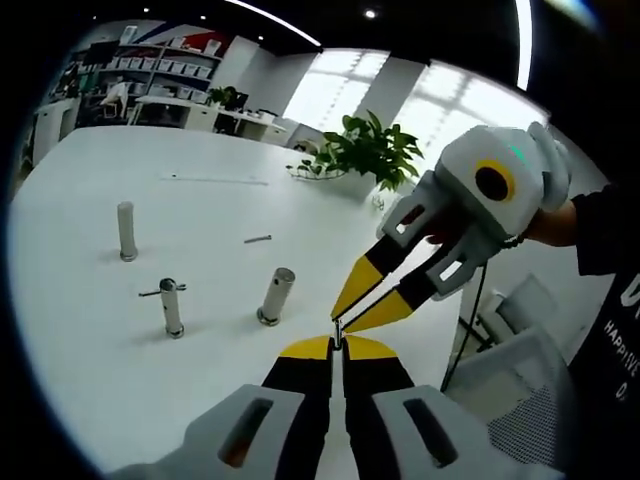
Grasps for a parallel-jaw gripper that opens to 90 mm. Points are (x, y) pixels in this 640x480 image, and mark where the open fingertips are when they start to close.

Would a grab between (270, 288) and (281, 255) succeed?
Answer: No

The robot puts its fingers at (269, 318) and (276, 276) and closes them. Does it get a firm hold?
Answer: Yes

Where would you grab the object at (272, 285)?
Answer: [[242, 295], [304, 296]]

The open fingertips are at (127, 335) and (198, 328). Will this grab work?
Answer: No

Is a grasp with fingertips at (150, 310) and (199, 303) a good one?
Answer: Yes

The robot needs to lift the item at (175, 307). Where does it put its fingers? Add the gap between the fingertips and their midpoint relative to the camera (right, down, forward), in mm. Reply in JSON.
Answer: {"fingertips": [[141, 299], [210, 322]], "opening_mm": 65, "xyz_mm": [-124, 53, 124]}

